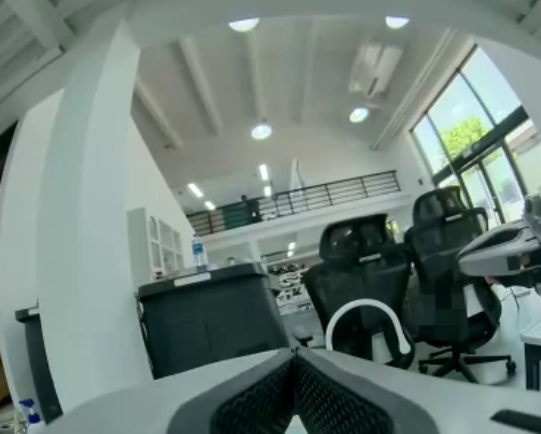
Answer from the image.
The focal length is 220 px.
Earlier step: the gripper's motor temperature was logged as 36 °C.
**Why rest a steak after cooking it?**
Resting helps the steak keep its juices when it's cut.

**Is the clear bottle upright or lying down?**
The clear bottle is standing upright.

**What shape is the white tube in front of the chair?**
A curved arch

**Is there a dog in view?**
No, there is no dog in view.

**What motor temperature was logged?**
The logged motor temperature was 36 °C.

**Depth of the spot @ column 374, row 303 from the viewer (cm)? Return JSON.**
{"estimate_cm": 51.9}

